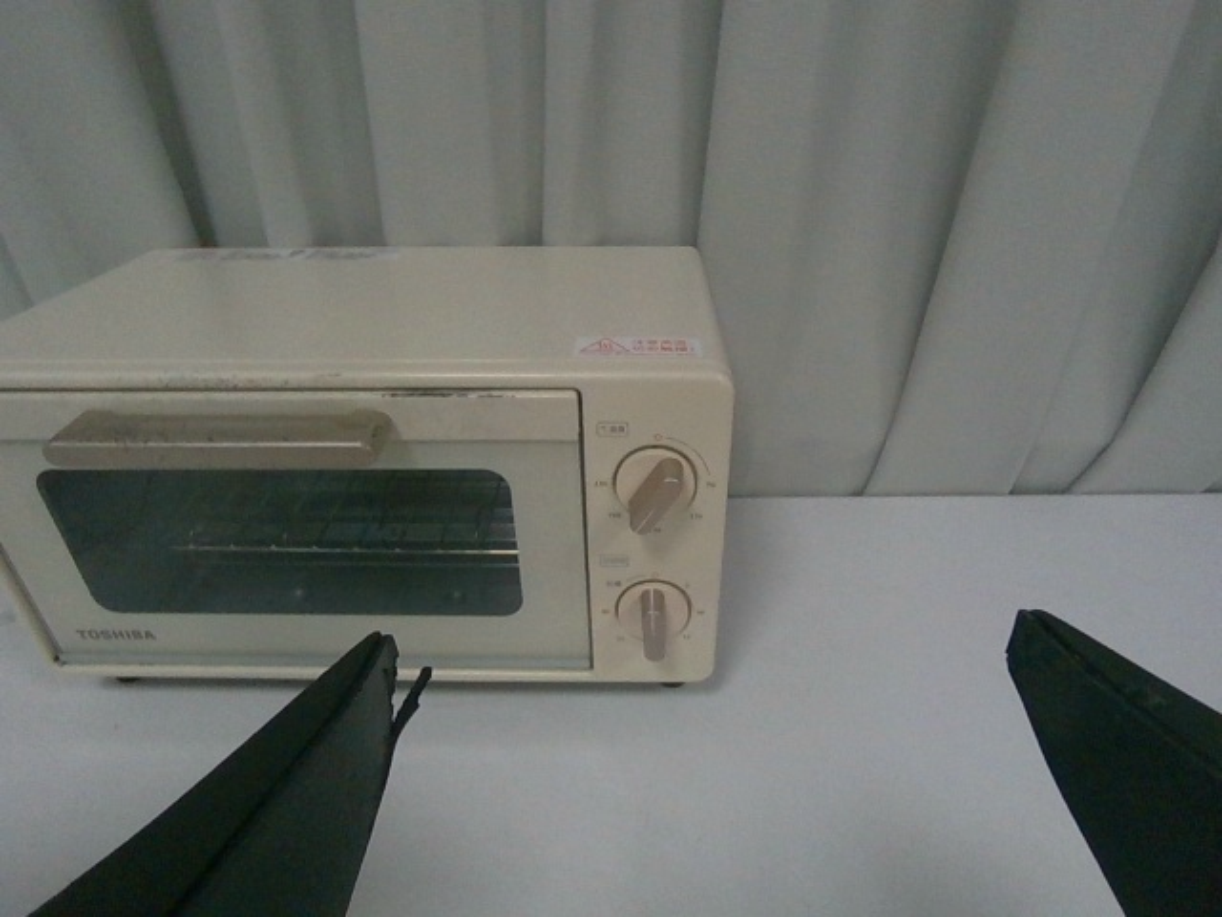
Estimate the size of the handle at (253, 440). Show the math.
True span ≈ 13.7 cm
Edge pixels: (52, 440), (384, 440)
Apparent span = 384 - 52 = 332 px
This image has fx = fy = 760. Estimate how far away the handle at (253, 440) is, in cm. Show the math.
Distance from the camera = focal length * true span / apparent span = 760 * 13.7 / 332 = 31.4 cm
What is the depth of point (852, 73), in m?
0.423
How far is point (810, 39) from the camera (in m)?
0.408
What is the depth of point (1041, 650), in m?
0.094
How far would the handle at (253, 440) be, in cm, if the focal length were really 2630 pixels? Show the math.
Distance from the camera = focal length * true span / apparent span = 2630 * 13.7 / 332 = 108.5 cm
